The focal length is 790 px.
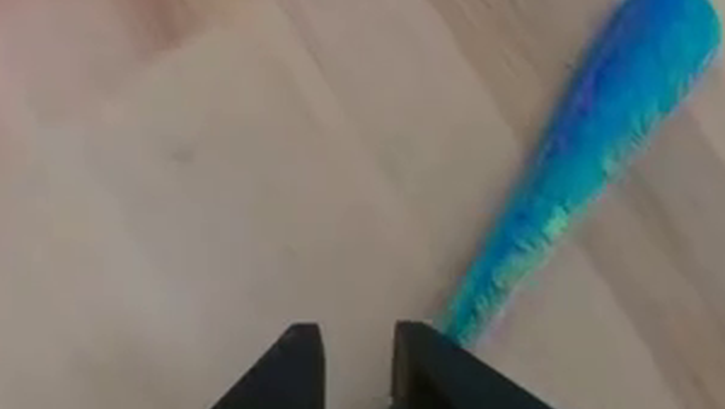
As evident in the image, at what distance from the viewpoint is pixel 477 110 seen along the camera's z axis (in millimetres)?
130

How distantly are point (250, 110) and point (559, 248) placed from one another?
55 millimetres

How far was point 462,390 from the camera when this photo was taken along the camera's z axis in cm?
8.3

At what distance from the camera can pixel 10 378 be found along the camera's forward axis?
0.124m

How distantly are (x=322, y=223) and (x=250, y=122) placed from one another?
2.1cm

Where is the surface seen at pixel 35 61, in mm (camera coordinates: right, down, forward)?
(-56, -24, 129)

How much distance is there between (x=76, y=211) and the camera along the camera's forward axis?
0.417 ft

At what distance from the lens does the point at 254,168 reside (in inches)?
5.05

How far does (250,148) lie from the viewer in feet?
0.422

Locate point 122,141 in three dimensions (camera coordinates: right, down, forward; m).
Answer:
(-0.040, -0.010, 0.128)

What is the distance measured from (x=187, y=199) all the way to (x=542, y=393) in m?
0.065

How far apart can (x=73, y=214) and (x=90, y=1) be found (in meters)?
0.037

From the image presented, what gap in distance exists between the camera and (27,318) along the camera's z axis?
0.410 ft

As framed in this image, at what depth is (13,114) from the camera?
0.128 metres

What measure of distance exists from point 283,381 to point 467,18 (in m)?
0.074

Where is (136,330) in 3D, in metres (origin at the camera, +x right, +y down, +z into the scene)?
(-0.037, 0.021, 0.125)

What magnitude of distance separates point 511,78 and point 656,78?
23mm

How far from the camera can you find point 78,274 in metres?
0.126
